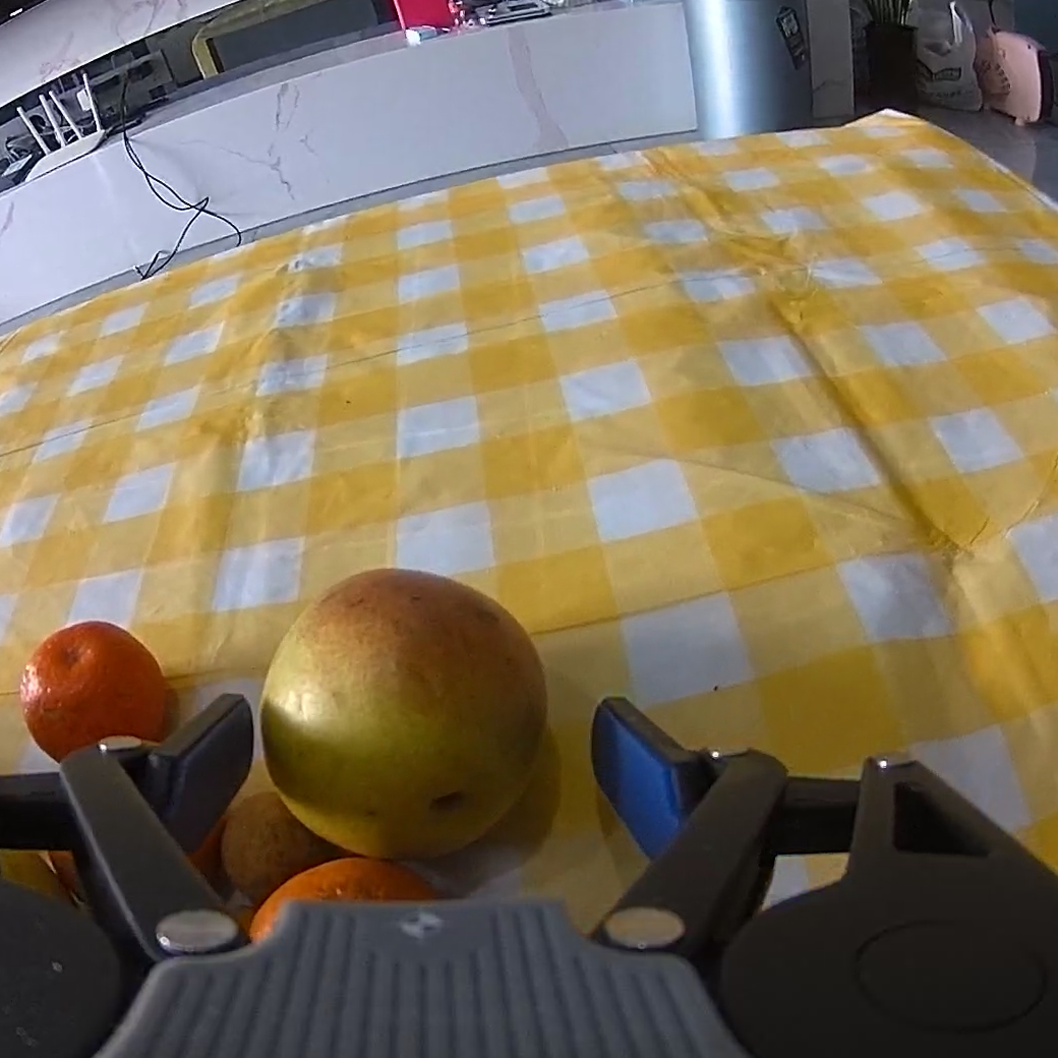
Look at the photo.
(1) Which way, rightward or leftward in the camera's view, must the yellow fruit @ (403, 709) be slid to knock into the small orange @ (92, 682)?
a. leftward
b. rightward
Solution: a
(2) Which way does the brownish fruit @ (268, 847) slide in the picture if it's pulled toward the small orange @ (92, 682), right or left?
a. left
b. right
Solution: a
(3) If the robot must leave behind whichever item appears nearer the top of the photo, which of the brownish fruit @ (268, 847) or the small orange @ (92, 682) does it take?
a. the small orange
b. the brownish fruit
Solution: b
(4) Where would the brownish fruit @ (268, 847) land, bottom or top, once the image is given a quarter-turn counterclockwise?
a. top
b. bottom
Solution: b
